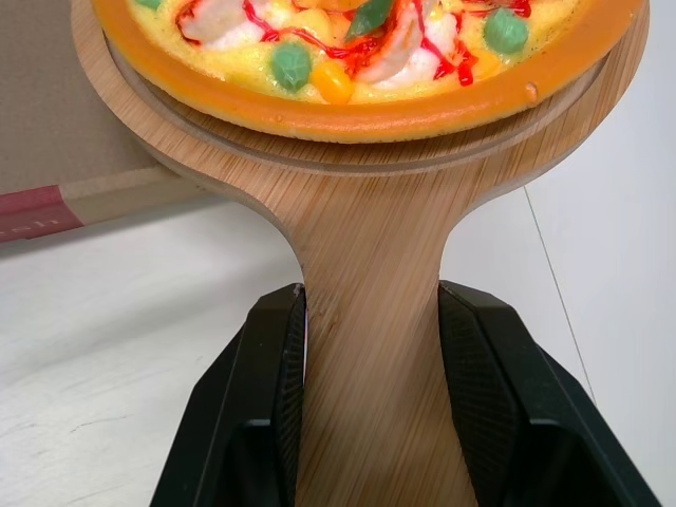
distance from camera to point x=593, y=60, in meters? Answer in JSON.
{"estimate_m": 0.098}
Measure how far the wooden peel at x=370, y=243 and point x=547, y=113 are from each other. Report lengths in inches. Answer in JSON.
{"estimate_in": 2.4}
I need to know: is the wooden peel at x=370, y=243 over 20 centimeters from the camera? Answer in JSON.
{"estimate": false}
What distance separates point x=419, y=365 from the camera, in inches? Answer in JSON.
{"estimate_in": 3.5}
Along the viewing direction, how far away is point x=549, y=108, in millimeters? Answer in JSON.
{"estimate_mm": 110}
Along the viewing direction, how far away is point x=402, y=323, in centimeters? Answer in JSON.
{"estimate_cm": 9.2}
